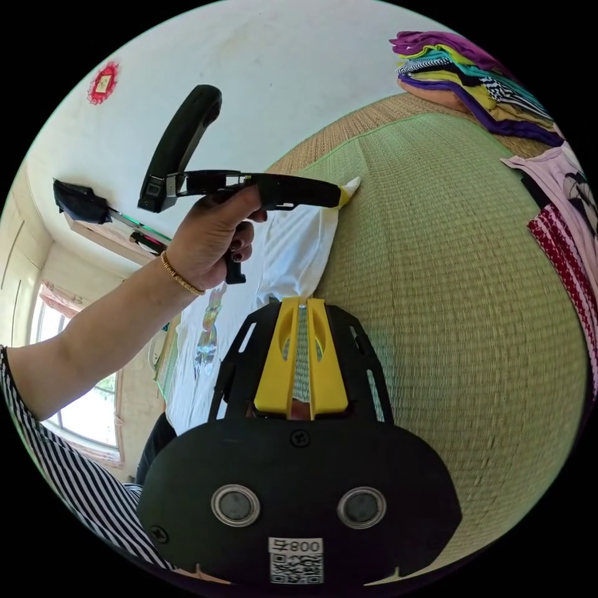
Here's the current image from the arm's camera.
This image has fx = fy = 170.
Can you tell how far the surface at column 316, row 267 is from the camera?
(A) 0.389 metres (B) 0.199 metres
B

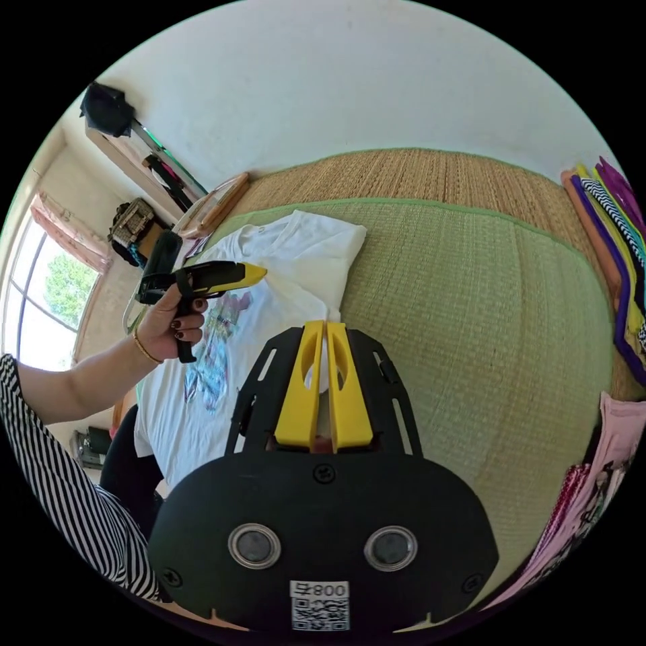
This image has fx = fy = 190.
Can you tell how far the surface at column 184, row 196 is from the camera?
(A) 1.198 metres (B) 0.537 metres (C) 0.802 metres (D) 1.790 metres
C

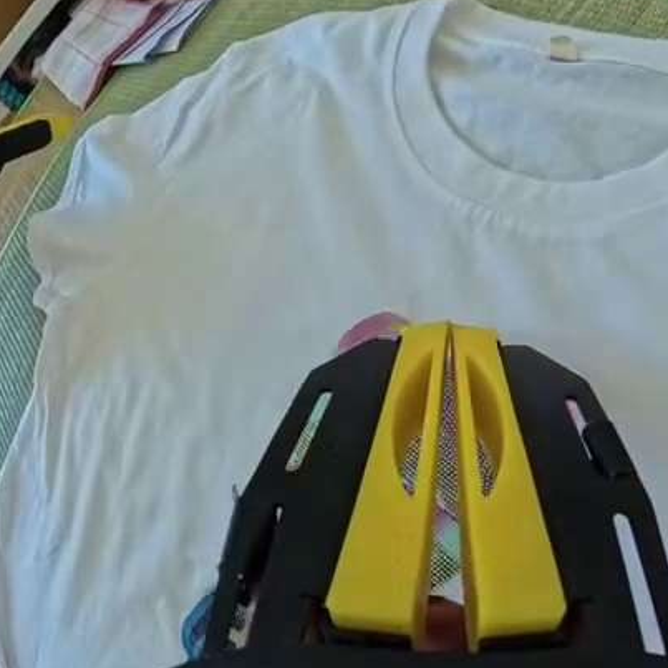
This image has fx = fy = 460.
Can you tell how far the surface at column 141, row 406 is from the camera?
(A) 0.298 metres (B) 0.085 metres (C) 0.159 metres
A

